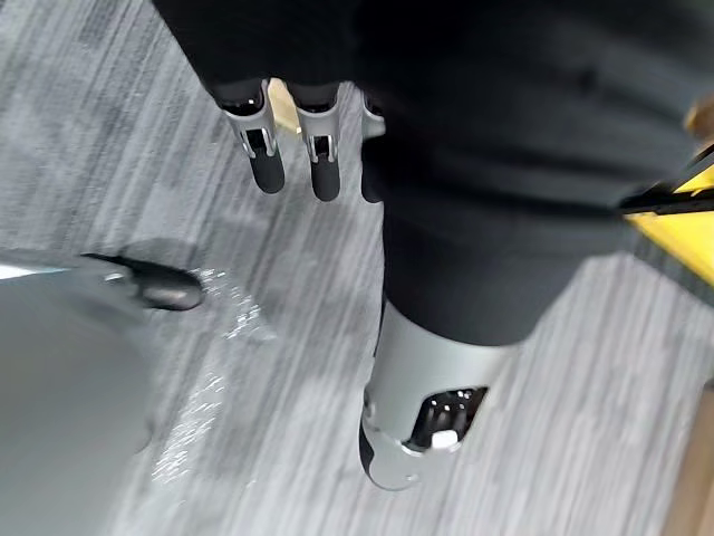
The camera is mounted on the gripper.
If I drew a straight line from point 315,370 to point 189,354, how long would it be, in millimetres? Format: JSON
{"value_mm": 221}

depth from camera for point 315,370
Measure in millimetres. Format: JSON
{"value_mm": 647}

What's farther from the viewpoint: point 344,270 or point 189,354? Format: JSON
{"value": "point 344,270"}

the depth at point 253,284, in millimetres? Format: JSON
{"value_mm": 602}

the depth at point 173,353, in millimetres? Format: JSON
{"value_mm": 560}

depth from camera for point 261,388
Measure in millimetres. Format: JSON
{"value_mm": 614}

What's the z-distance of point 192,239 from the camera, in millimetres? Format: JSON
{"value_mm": 562}

